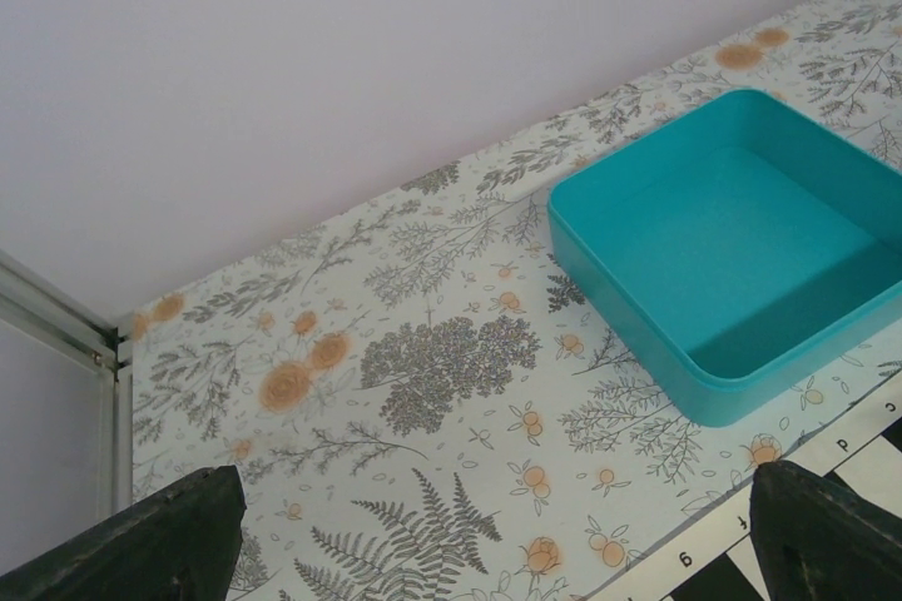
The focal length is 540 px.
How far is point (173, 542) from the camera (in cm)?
7.6
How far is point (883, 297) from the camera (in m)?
0.28
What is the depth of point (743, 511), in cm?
29.1
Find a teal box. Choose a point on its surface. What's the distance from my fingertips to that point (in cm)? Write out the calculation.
Where the fingertips would meet: pixel (493, 495), depth ≈ 9.5 cm
Teal box: pixel (752, 244), depth ≈ 38.3 cm
Forward = object depth - fingertip depth = 38.3 - 9.5 = 28.8 cm
Right of the fingertips ≈ 18.9 cm
Down from the fingertips ≈ -7.3 cm
Straight-line distance = √(forward² + right² + down²) = √(28.8² + 18.9² + (-7.3)²) = 35.2 cm
